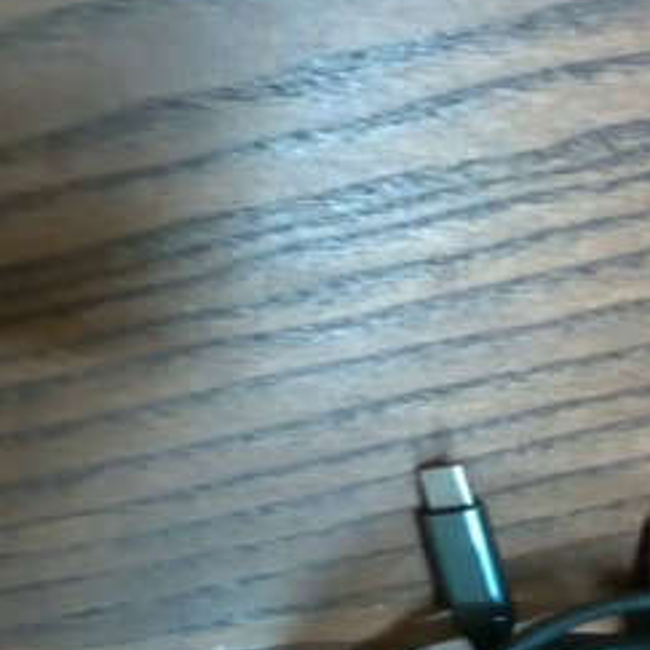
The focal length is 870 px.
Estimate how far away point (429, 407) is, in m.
0.15
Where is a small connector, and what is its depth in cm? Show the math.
Position in the image: (458, 536)
Opposite edges: (432, 565), (497, 547)
Size in pixels = √((497 − 432)² + (565 − 547)²) = 67 px
Physical size ≈ 1.1 cm
Depth = focal length × physical size / size in pixels = 870 × 1.1 / 67 = 14.3 cm
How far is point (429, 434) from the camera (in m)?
0.15
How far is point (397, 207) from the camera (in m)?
0.14
